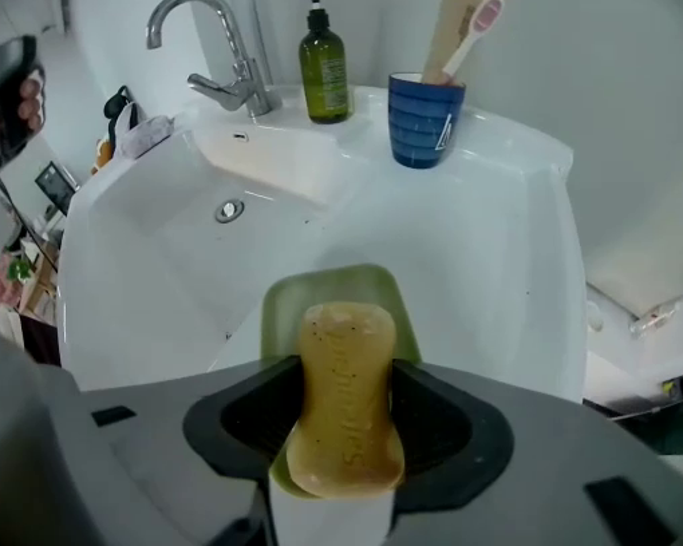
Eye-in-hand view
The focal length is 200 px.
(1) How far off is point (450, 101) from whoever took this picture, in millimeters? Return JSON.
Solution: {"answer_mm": 146}
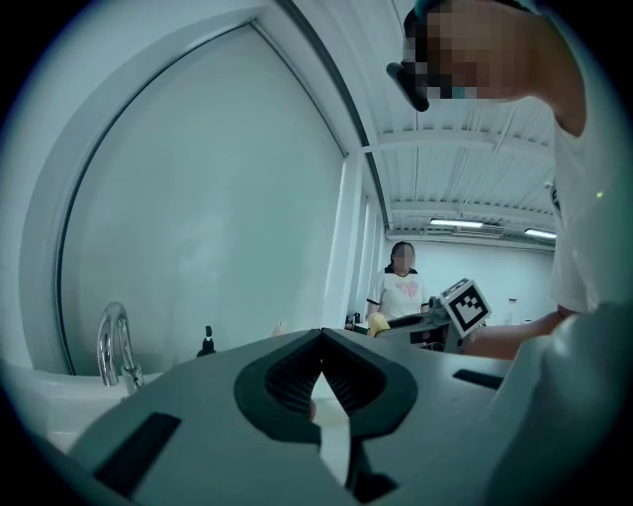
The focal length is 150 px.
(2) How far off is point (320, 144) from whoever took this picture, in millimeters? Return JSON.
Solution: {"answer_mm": 1133}
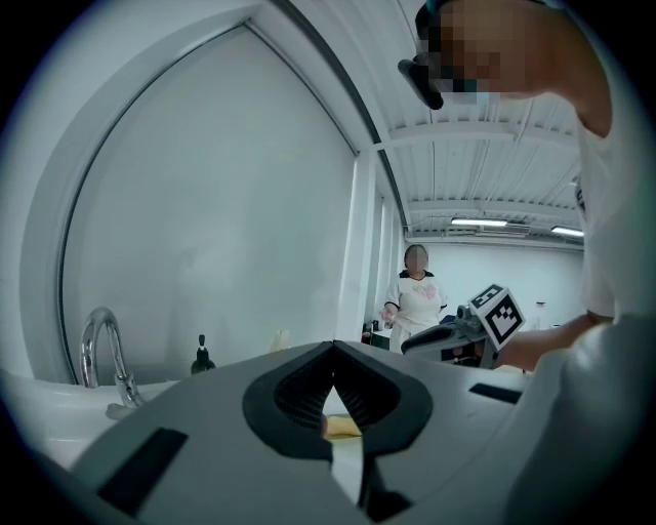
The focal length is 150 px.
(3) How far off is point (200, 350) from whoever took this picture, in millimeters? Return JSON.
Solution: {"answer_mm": 254}
